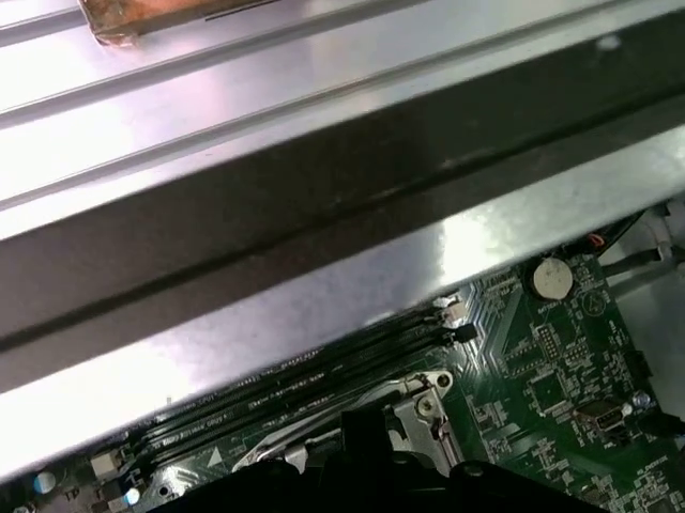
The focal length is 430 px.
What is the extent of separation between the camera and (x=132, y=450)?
0.163m

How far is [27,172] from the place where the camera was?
0.196m

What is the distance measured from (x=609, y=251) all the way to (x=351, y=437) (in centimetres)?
18.4

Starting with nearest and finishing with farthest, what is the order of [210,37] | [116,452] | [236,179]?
[236,179] → [116,452] → [210,37]

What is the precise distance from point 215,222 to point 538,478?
212 millimetres

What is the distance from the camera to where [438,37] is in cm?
22.8

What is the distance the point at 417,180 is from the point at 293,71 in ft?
0.661

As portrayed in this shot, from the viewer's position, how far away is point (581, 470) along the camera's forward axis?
195mm

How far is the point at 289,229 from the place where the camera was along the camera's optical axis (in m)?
0.038

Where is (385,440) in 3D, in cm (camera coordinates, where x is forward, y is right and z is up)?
(12.1, 1.3, -5.1)

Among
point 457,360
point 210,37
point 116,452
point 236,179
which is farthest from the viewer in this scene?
point 210,37

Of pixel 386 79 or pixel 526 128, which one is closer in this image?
pixel 526 128

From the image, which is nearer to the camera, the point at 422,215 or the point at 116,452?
the point at 422,215

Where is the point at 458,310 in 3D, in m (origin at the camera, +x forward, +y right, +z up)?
(0.175, 0.049, -0.020)

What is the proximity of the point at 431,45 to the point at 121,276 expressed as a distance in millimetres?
235

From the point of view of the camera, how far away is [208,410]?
0.576 feet

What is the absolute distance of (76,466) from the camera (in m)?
0.168

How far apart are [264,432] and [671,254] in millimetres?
227

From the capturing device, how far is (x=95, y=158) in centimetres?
20.1

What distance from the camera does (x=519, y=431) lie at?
0.193 meters

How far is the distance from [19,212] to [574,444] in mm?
280

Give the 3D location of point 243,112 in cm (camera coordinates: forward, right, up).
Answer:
(21.2, -4.8, 7.4)
